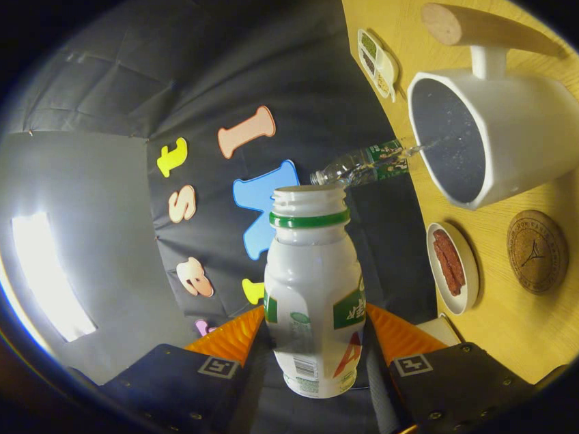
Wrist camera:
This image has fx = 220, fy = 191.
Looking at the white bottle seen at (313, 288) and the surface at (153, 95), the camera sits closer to the white bottle seen at (313, 288).
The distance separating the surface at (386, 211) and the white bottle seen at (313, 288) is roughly 63.8 cm.
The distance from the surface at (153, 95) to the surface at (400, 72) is 116.0 cm.
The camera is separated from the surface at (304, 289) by 9.3 cm.
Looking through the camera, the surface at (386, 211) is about 65.7 cm away.
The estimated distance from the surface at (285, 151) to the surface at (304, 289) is 75.3 cm.
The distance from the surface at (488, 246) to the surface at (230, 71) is 110.2 cm.
